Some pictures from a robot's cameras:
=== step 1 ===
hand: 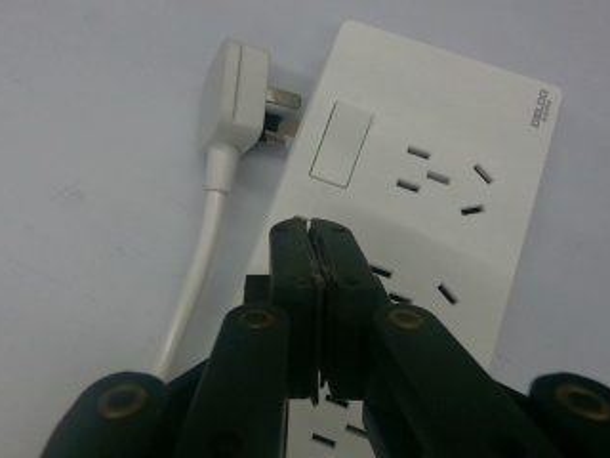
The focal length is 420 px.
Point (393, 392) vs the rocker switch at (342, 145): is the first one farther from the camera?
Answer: No
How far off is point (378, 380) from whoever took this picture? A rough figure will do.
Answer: 7 centimetres
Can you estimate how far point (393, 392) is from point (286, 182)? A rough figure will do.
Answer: 9 centimetres
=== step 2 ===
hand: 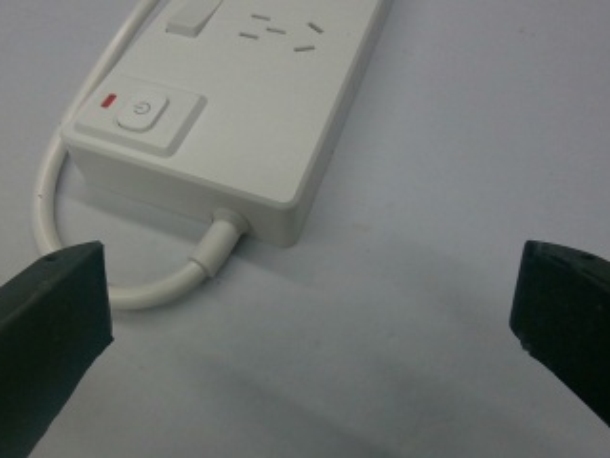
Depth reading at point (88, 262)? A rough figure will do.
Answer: 7 centimetres
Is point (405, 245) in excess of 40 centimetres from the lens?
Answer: No
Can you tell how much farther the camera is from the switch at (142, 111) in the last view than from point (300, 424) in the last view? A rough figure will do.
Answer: 2 centimetres
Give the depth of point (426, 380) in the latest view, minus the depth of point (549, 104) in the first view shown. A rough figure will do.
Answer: -3 centimetres
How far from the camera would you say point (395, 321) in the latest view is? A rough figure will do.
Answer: 13 centimetres
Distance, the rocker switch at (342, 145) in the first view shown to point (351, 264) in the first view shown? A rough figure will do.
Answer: 7 centimetres
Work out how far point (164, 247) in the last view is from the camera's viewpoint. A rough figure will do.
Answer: 14 centimetres
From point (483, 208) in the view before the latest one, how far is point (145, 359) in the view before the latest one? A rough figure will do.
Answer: 13 centimetres
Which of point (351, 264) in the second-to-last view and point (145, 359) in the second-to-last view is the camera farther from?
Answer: Point (145, 359) in the second-to-last view
